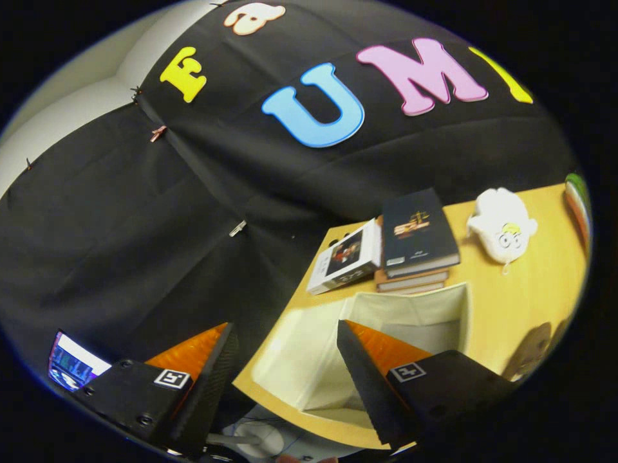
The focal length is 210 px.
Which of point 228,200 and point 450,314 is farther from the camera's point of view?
point 228,200

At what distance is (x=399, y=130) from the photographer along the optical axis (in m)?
0.560

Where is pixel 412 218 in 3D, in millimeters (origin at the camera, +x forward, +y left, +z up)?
(492, -265, 40)

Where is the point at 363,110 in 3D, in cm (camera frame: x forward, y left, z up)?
(55.3, -18.4, 43.8)

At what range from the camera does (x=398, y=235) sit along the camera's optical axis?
478 millimetres

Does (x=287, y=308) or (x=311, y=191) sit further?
(x=311, y=191)

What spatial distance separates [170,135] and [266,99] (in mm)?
584

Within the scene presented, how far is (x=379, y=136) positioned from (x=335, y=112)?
0.169m

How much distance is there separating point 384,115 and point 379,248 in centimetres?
47.2

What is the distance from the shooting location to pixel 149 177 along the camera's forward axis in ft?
2.457

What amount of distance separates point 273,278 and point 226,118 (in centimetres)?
91.5

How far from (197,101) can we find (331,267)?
956mm

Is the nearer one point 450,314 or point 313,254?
point 450,314

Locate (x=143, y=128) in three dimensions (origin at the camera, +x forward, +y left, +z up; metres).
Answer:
(0.732, 0.858, 0.662)

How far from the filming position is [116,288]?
1.794 ft

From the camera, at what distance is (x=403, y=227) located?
484 mm

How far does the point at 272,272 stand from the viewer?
1.081 metres

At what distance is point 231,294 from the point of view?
90.3 cm

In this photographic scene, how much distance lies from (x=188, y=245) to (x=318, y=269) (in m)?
0.590

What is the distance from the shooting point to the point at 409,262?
39.7cm

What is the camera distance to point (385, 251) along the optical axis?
1.512ft

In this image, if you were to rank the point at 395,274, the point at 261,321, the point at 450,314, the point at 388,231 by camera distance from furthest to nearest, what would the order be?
the point at 261,321
the point at 388,231
the point at 395,274
the point at 450,314

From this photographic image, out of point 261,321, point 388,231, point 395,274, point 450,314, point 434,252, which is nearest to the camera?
point 450,314
